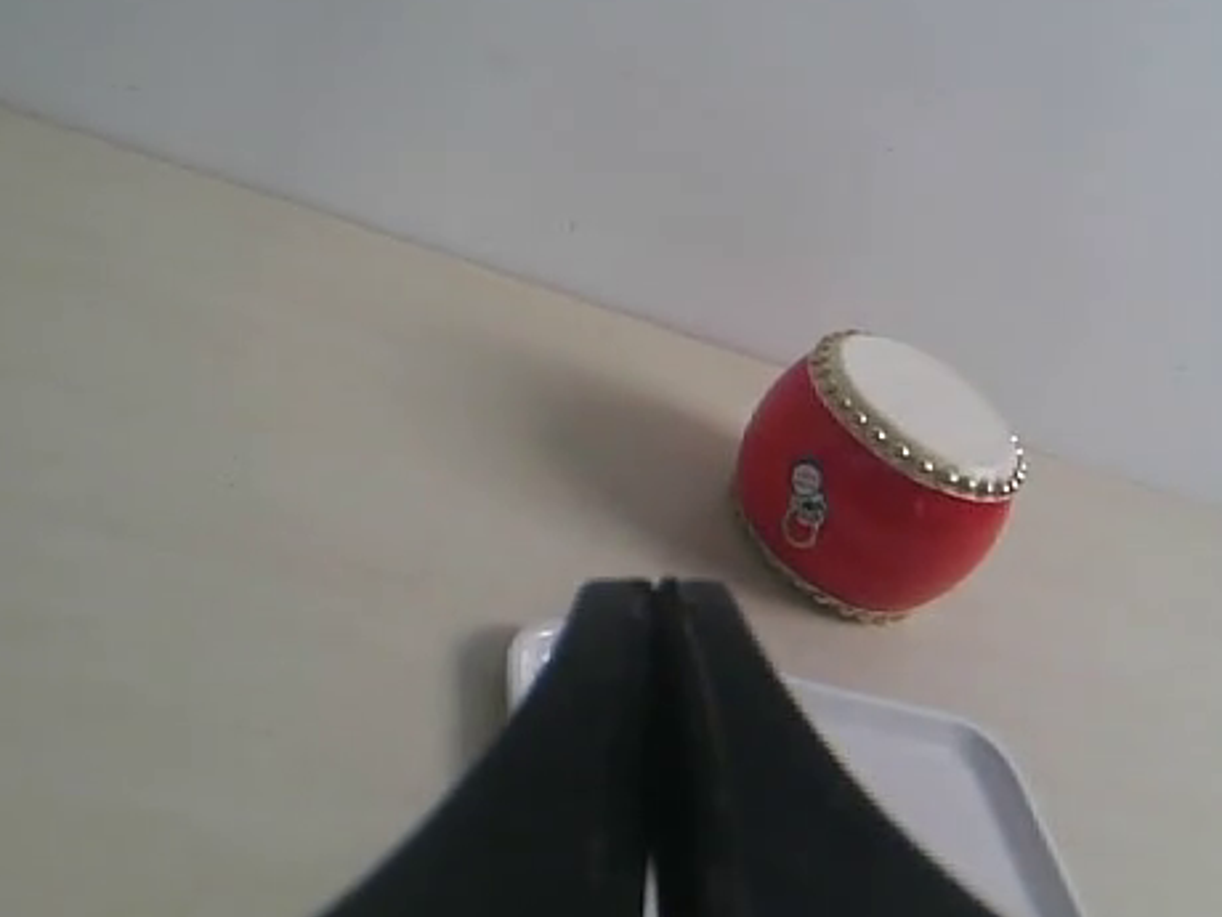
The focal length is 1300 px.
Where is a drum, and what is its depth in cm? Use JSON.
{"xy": [880, 479], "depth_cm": 60.5}
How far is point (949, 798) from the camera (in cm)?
58.8
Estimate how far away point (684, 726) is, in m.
0.090
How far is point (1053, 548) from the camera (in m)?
0.827
